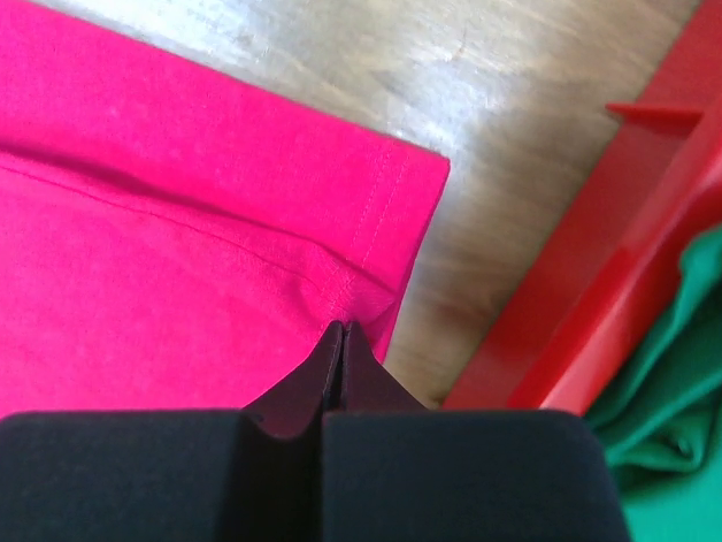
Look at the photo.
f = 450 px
Query: What's the 3D distance pixel (x=199, y=330) to pixel (x=382, y=350) (cm)?
Result: 7.8 cm
Query: What's the 3D distance pixel (x=146, y=229) to pixel (x=439, y=132) (cm)?
Result: 11.7 cm
Query: What's the 3D distance pixel (x=277, y=271) to pixel (x=451, y=153) (cm)?
Result: 8.0 cm
Query: What distance separates pixel (x=199, y=330) from the camera (cm)?
Result: 19.1 cm
